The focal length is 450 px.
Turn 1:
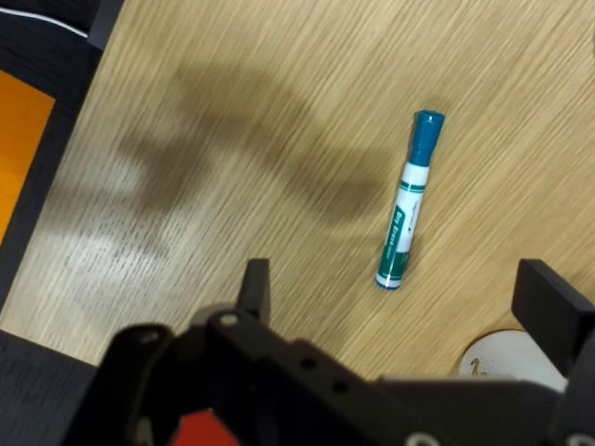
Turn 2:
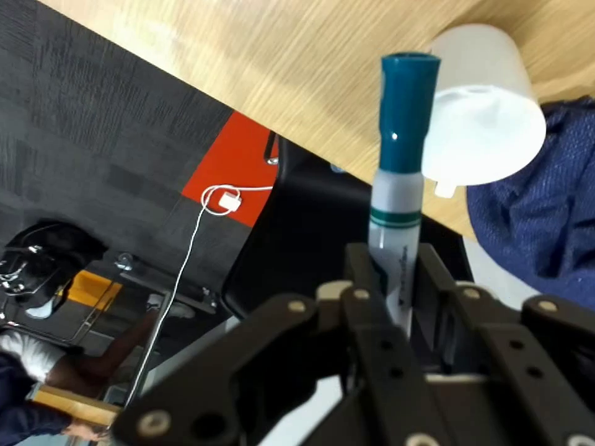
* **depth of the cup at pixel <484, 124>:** 0.302 m
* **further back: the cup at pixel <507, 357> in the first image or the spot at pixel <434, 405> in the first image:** the cup at pixel <507, 357> in the first image
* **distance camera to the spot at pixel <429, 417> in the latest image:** 0.074 m
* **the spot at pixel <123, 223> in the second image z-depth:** 2.122 m
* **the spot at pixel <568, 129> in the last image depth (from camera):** 0.345 m
